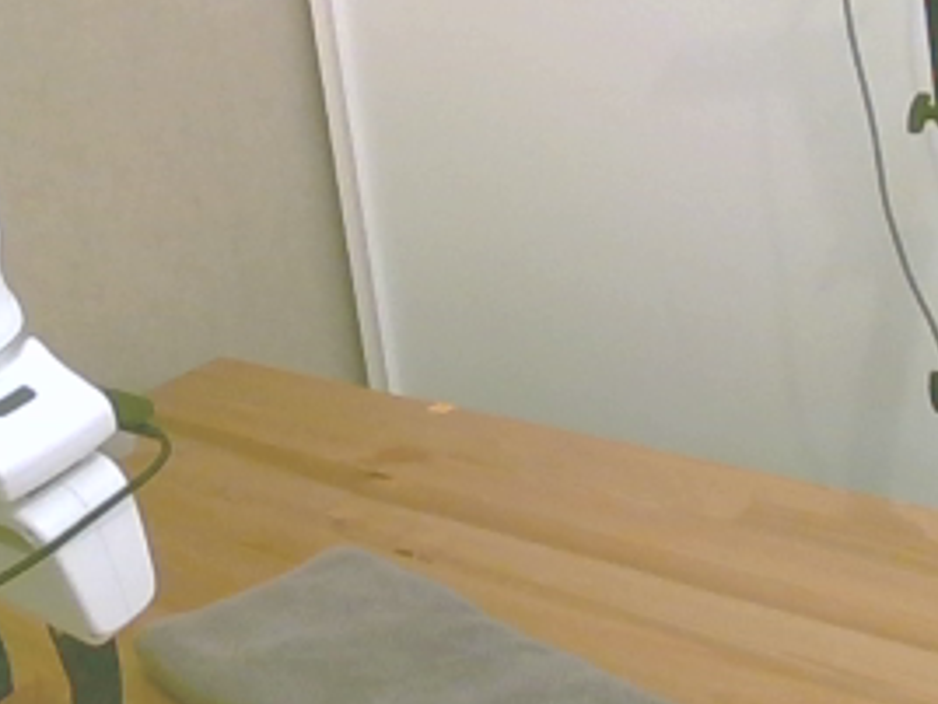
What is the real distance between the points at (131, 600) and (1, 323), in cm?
13.5
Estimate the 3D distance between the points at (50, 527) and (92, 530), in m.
0.020
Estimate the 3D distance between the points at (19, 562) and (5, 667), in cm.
14.4
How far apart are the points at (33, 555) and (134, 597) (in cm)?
4.9
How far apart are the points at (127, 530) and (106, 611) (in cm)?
3.5
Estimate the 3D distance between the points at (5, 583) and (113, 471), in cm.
8.6
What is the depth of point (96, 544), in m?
0.595
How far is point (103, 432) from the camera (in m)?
0.605
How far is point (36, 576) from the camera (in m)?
0.616
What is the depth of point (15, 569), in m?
0.626
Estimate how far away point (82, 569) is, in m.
0.590
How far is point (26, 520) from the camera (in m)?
0.586
